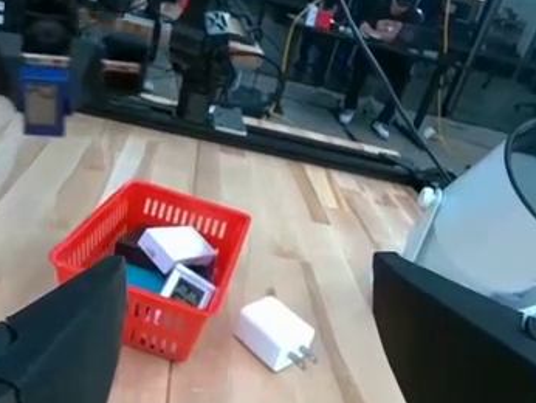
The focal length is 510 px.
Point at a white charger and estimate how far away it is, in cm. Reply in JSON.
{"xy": [274, 334], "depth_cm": 35.2}
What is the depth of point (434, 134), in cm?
428.4
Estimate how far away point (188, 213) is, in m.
0.441
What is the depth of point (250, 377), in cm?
34.4
